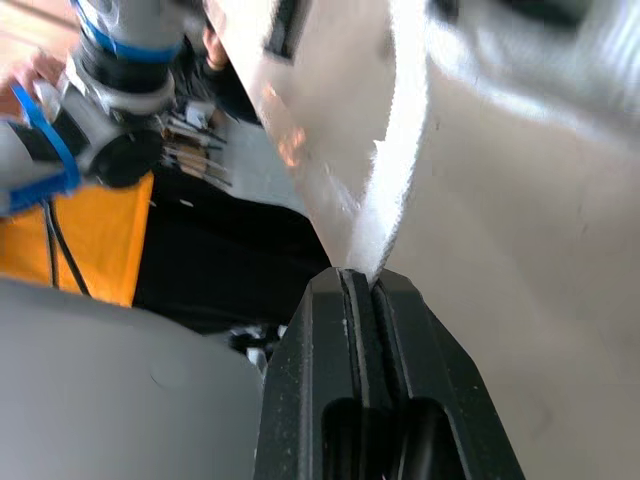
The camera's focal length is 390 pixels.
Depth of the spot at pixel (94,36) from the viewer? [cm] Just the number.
21.4
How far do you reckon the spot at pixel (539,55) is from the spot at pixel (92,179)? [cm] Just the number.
27.2
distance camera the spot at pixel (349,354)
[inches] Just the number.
2.4
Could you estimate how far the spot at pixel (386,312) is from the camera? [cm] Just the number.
6.9
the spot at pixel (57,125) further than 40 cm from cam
No.
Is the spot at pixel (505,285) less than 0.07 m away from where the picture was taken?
No.
